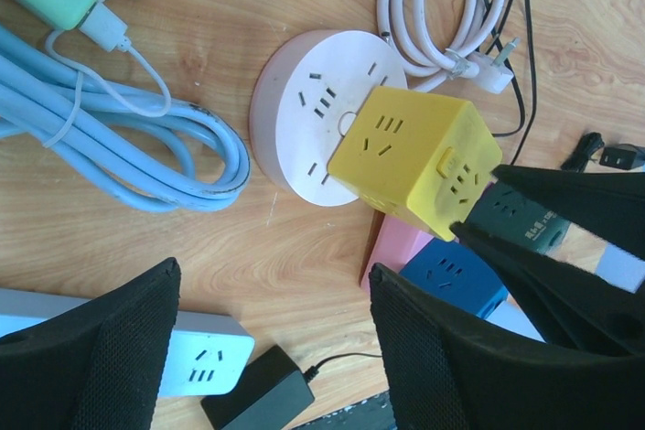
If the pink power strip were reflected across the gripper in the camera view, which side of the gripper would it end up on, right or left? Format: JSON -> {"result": "left"}
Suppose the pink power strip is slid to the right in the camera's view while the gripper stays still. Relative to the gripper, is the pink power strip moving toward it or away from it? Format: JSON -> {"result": "away from it"}
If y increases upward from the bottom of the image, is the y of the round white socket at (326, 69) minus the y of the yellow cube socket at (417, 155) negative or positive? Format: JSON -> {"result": "positive"}
